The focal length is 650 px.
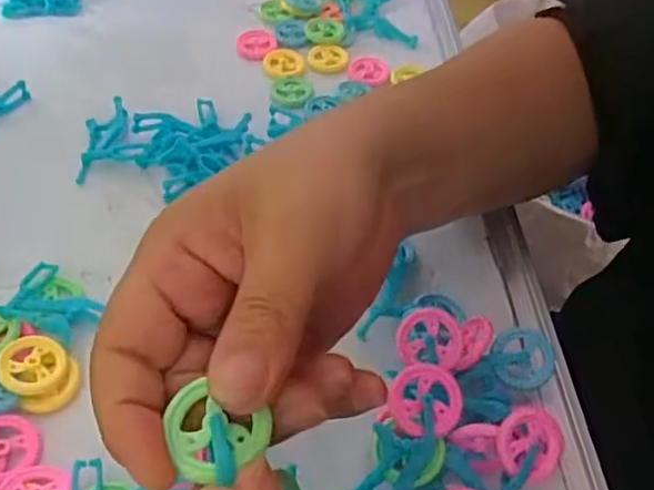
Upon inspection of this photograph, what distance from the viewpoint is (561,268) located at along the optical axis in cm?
61.7

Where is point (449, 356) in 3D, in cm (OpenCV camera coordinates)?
(5.5, 5.0, 29.1)

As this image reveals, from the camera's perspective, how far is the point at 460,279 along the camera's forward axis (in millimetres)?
366

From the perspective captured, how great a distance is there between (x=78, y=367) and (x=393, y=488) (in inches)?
6.09

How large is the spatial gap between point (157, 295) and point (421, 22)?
15.68 inches

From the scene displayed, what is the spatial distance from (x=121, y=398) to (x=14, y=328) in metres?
0.161

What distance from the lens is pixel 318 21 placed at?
495mm

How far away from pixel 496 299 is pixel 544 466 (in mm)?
109

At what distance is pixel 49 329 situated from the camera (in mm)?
313

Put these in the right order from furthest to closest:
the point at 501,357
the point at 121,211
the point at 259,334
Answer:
the point at 121,211 → the point at 501,357 → the point at 259,334

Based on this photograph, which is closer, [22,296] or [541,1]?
[22,296]

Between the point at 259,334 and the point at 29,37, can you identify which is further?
the point at 29,37

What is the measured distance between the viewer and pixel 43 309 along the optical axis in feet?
1.044

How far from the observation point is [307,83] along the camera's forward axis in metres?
0.454

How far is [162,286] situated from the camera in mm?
196

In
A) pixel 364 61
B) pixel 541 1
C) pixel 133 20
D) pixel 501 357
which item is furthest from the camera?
pixel 541 1

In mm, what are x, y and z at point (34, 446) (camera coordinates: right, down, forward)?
(-127, 88, 286)

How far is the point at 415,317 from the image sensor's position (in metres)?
0.296

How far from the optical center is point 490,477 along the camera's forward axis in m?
0.285

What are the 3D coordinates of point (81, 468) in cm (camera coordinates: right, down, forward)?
(-10.2, 9.3, 27.3)

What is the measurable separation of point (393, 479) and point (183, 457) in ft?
0.381

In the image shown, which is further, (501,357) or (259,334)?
(501,357)

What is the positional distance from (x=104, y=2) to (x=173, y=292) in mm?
396
